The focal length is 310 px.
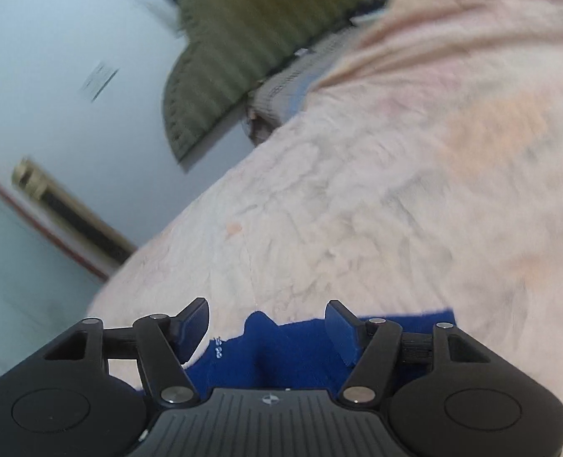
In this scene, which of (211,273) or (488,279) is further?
(211,273)

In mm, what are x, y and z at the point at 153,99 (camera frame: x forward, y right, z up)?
(1120, -525, 538)

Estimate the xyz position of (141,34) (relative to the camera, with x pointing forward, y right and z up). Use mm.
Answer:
(994, -574, 812)

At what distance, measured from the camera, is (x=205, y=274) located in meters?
0.33

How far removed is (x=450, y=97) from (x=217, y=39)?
1112 millimetres

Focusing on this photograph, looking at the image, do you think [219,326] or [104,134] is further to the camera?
[104,134]

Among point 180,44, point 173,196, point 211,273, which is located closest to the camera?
point 211,273

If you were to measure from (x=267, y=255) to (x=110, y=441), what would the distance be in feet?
0.79

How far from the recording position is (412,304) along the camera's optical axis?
0.502 ft

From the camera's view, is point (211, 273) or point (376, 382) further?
point (211, 273)

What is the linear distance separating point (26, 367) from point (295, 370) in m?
0.15

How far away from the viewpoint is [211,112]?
1177 mm

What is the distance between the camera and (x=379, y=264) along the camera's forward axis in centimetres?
18.6

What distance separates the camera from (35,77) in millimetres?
912

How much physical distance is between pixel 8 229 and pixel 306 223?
58.04 inches

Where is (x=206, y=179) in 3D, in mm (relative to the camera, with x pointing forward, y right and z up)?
(1333, -332, 219)

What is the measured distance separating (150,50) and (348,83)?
104.0 centimetres

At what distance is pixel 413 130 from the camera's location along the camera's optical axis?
24.3 cm

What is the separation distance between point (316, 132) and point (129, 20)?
3.815 feet

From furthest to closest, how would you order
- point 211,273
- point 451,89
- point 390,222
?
point 211,273 > point 451,89 > point 390,222

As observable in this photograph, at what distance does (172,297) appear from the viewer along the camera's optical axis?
35.8 cm

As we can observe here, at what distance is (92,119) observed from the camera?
3.548 ft

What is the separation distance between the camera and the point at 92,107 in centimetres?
106.0
